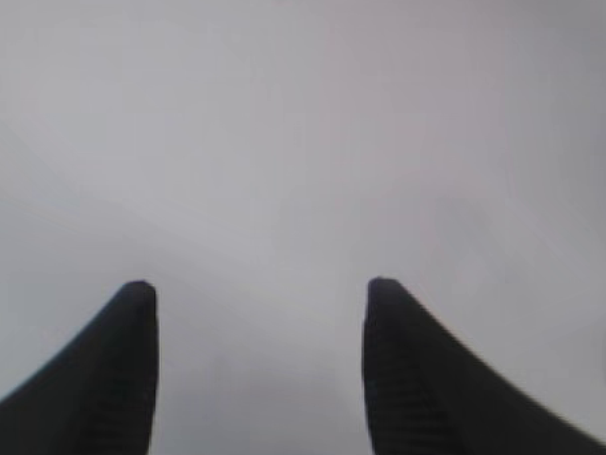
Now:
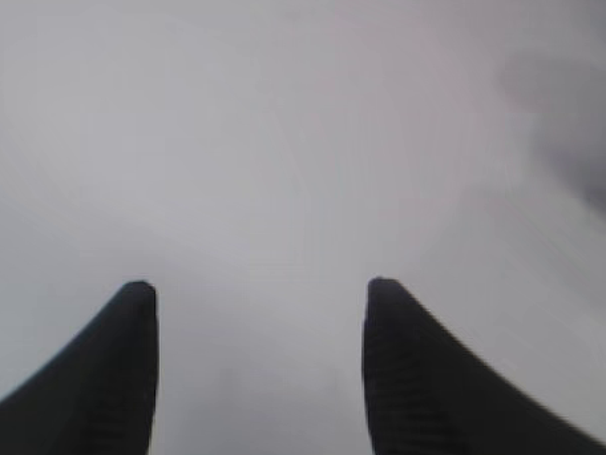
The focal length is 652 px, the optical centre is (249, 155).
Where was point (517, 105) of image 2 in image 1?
[503, 88]
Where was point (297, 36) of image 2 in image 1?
[284, 17]
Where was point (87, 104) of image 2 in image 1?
[72, 83]
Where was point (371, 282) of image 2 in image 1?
on the gripper
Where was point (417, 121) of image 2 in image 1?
[404, 103]
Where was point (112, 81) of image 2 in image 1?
[98, 60]
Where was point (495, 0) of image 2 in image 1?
out of view
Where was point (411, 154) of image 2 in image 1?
[397, 137]
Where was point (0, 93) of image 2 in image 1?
out of view
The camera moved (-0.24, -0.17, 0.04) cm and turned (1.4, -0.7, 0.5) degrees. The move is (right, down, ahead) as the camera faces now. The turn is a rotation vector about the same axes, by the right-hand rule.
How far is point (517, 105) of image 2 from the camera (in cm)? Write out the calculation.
Same point in image 1: (503, 88)
Lens distortion: small
With the camera's turn undone = (503, 88) rotated by (-1.4, 0.7, -0.5) degrees = (511, 102)
Parallax in x = 511 - 517 = -6 px, too small to triangulate
Depth by eye ≈ 33.1 cm
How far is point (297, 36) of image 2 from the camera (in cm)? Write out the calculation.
Same point in image 1: (284, 17)
Lens distortion: small
With the camera's turn undone = (284, 17) rotated by (-1.4, 0.7, -0.5) degrees = (291, 33)
Parallax in x = 291 - 297 = -6 px, too small to triangulate
Depth by eye ≈ 32.2 cm
